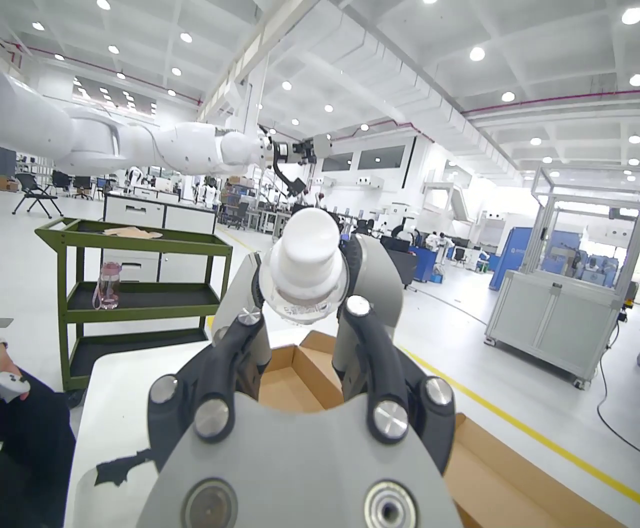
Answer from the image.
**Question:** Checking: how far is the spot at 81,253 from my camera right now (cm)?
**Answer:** roughly 109.8 cm

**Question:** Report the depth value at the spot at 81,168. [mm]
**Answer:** roughly 413 mm

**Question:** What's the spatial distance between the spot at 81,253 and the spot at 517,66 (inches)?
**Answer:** roughly 196.4 in

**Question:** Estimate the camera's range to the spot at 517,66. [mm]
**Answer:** roughly 2945 mm

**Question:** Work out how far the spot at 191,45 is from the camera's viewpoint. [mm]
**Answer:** roughly 4077 mm

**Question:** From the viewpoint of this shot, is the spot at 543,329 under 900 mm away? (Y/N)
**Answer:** N

